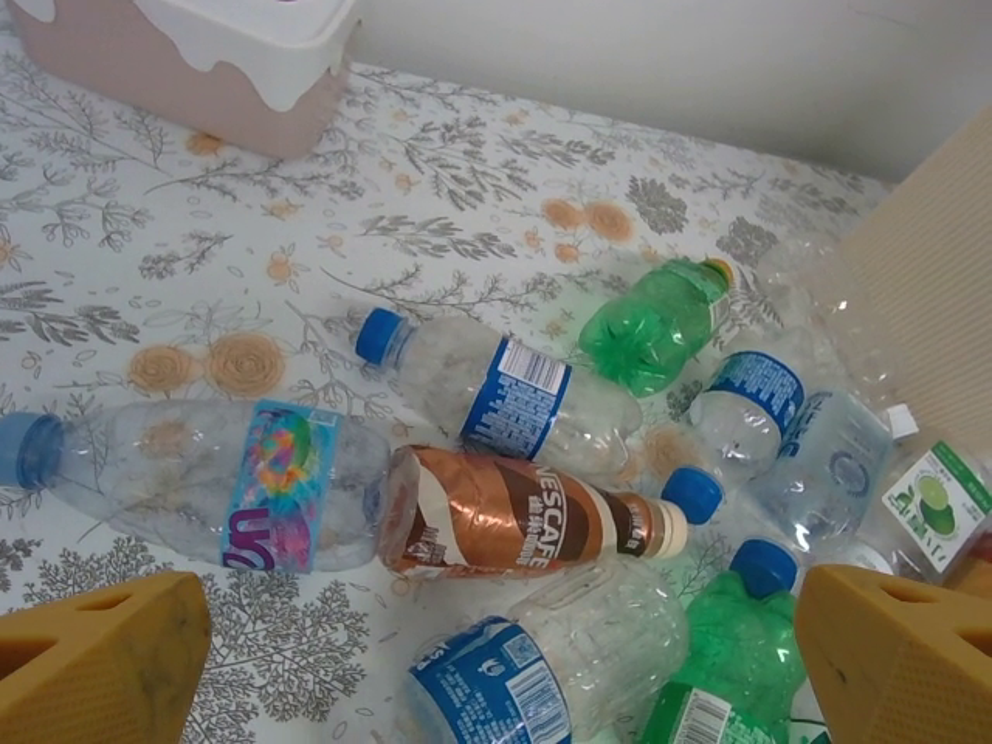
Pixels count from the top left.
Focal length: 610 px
how much left or right till im lined up with the brown Nescafe bottle 1.4 cm right
What advance is still needed to bring the fingertips level with the brown Nescafe bottle? 15.0 cm
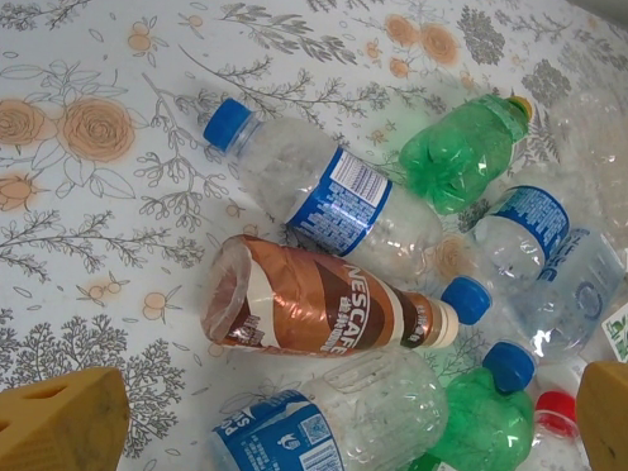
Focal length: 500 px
how much left or right till im lined up with the green bottle seen at (461, 147) 7.5 cm right
What advance is still needed to bring the fingertips level with the brown Nescafe bottle seen at (309, 305)? 13.6 cm
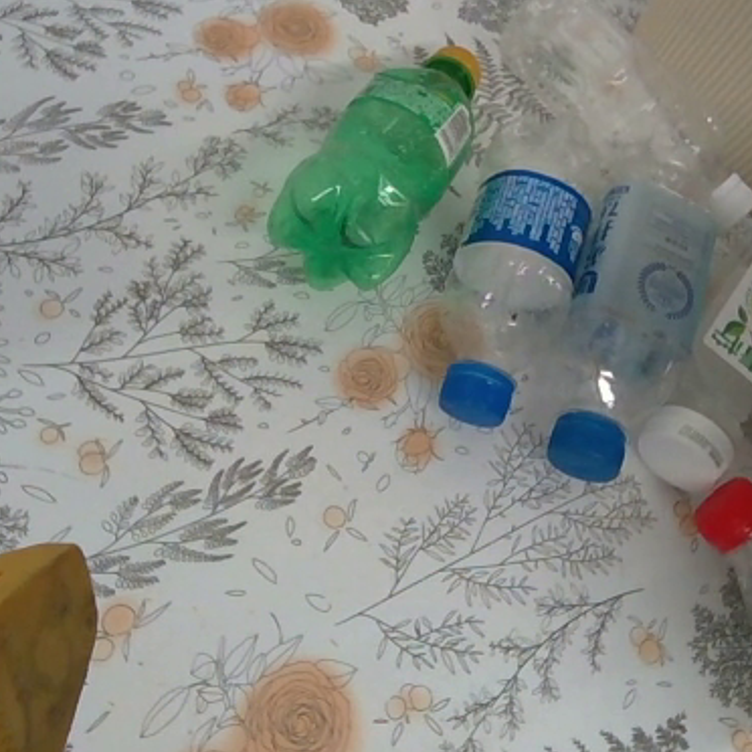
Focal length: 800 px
how much left or right till im lined up with the green bottle 2.2 cm left
What advance is still needed to bring the fingertips level with the green bottle? 24.5 cm
